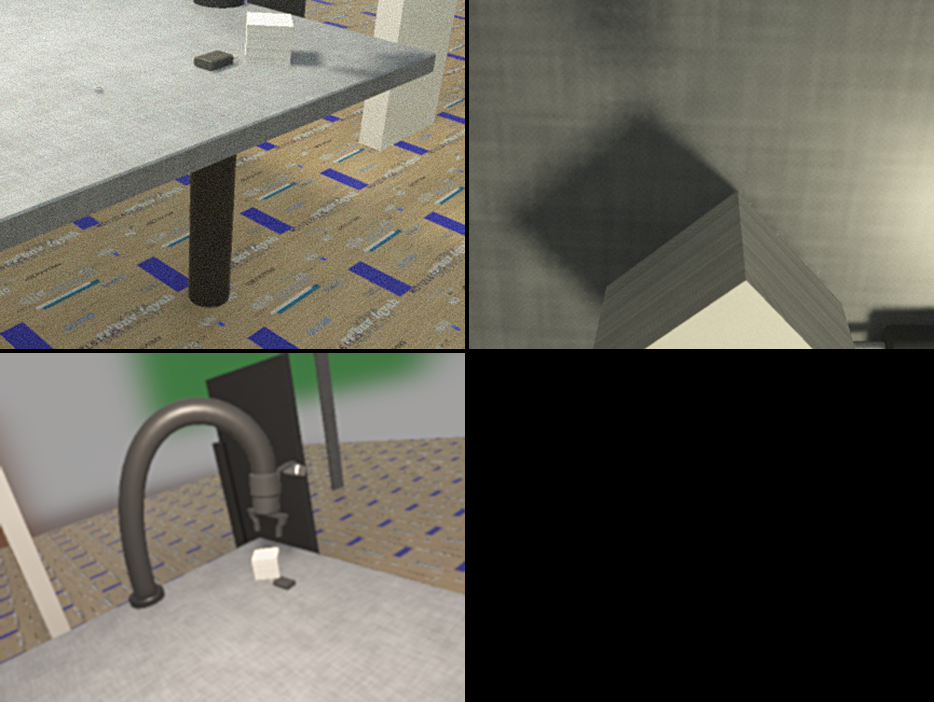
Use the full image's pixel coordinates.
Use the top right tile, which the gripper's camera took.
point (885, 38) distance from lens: 21.1 centimeters
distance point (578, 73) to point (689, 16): 3.8 centimeters
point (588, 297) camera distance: 25.1 centimeters
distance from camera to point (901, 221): 23.8 centimeters
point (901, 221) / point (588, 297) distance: 11.2 centimeters
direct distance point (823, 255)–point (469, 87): 12.9 centimeters
